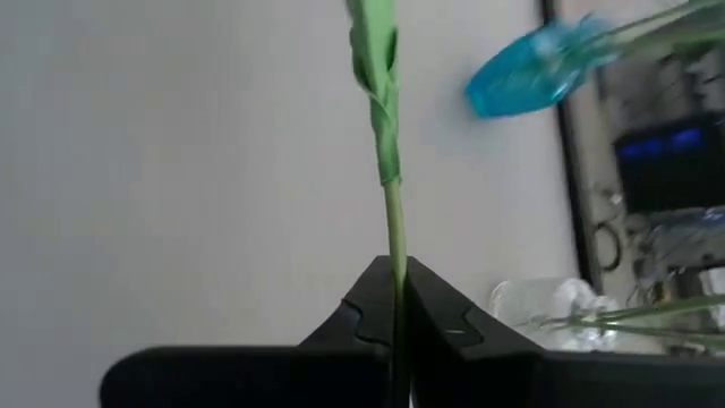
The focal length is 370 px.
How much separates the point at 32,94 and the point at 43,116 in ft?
0.044

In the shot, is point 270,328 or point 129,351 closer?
point 129,351

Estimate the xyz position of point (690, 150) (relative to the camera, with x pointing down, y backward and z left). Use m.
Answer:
(-0.288, -1.864, -1.676)

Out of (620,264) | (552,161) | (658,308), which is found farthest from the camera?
(620,264)

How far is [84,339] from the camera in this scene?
0.683ft

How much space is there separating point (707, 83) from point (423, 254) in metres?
2.755

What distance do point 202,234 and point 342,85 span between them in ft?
0.552

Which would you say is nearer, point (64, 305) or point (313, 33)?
point (64, 305)

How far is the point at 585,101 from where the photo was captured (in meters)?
2.061

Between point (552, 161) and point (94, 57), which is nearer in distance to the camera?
point (94, 57)

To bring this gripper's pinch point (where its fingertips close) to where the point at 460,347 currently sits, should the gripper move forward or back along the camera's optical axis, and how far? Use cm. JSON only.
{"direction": "back", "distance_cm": 5.1}

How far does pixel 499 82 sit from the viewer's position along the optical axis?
0.349m

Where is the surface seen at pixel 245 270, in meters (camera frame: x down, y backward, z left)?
(0.045, -0.257, 0.084)

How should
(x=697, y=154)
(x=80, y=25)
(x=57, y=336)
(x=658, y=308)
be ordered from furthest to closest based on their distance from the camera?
(x=697, y=154), (x=658, y=308), (x=80, y=25), (x=57, y=336)

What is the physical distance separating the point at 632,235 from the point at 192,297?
255.6cm

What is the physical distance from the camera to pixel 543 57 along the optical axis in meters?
0.311

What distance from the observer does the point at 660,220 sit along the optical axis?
83.80 inches

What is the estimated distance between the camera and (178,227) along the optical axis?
0.240 meters

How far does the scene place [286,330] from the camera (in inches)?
10.42

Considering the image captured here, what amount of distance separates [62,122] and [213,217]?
0.102m

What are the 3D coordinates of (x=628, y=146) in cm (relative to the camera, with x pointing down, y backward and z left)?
(-34.4, -210.3, -152.9)

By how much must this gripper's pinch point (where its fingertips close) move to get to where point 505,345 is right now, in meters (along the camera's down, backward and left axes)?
(0.004, 0.051, -0.012)

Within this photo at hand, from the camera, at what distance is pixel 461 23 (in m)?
0.402

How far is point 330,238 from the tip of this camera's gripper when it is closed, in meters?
0.187

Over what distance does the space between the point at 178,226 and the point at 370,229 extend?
0.483 feet

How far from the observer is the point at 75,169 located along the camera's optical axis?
0.711ft

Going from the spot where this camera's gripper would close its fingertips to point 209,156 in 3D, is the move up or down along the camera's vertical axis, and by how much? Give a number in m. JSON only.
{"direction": "up", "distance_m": 0.053}
